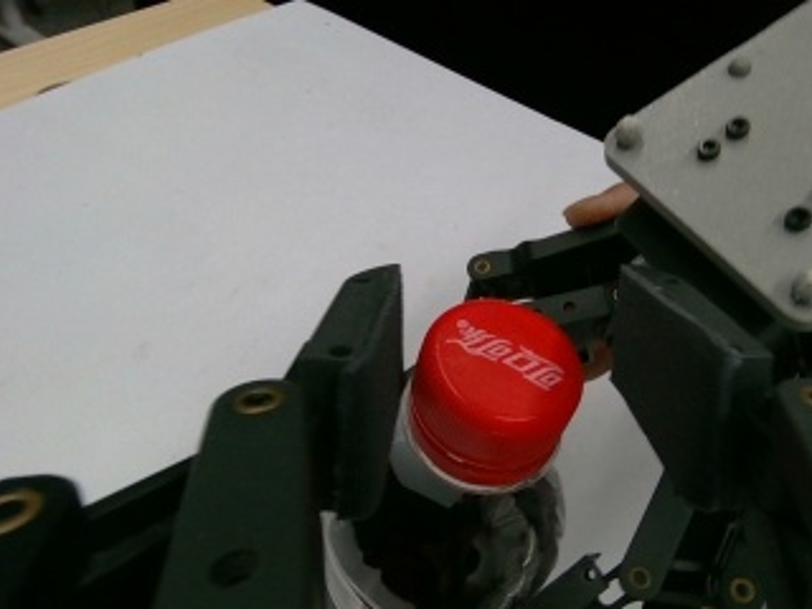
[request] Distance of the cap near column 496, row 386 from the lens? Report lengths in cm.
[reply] ~10.3 centimetres.
